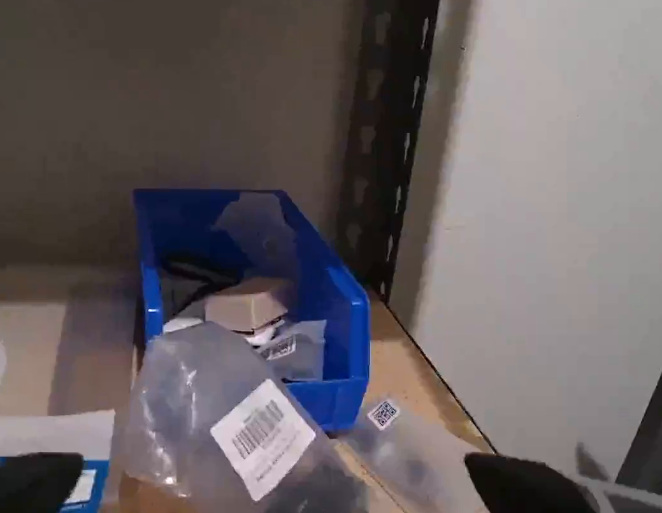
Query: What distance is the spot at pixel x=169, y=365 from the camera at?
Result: Around 8.6 in.
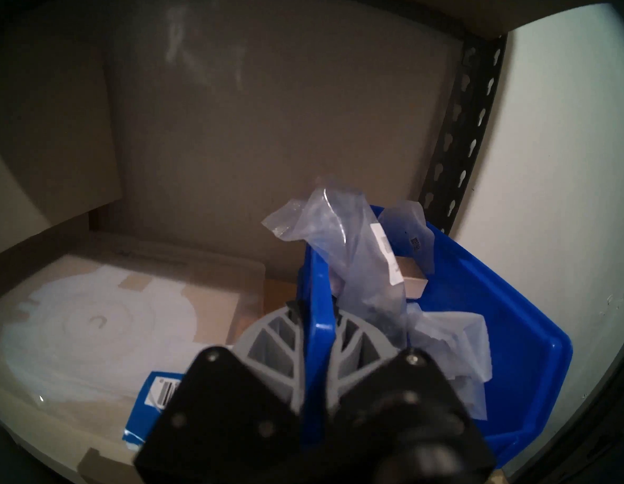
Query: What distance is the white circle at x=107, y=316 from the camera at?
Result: Around 6.2 in.
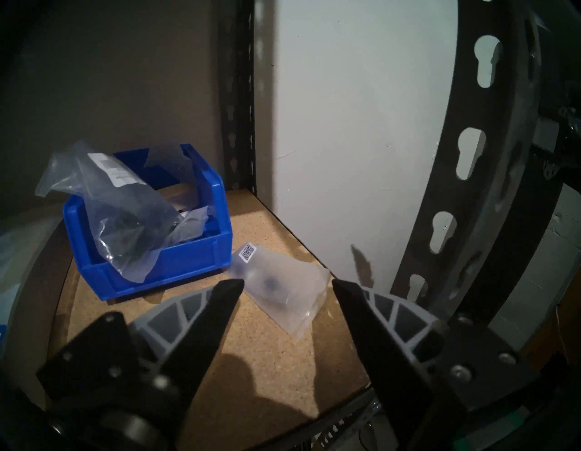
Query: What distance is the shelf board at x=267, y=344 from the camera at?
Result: Around 5.0 in.
